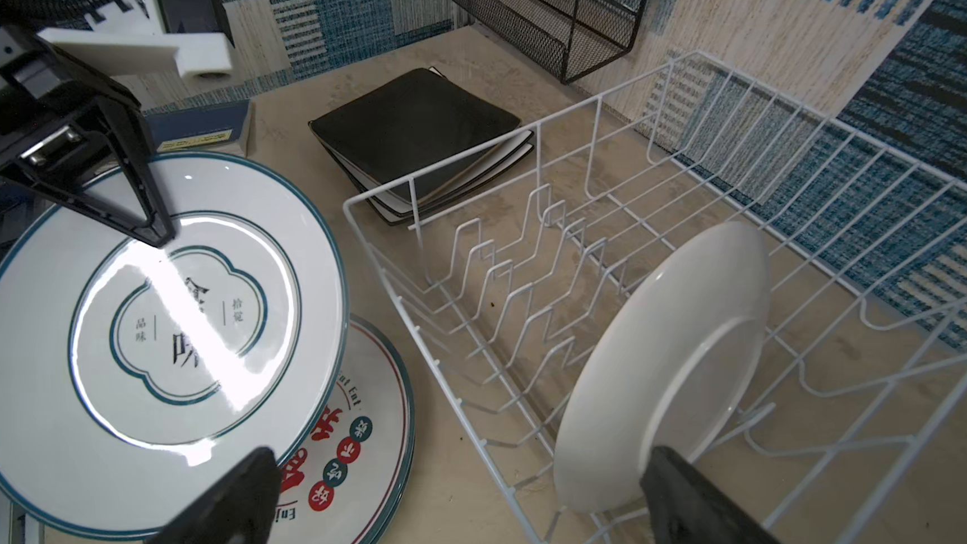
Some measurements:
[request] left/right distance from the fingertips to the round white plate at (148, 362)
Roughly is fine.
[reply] left by 7 inches
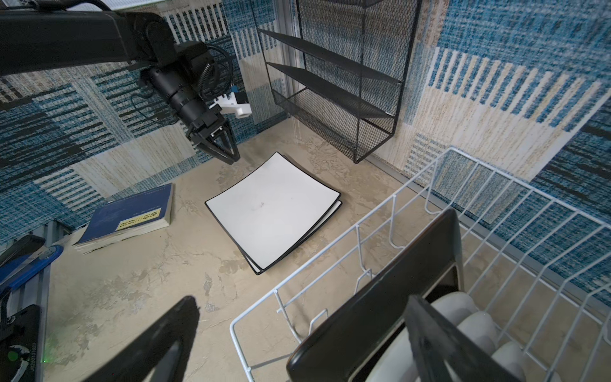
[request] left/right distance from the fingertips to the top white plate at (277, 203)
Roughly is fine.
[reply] left by 2 inches
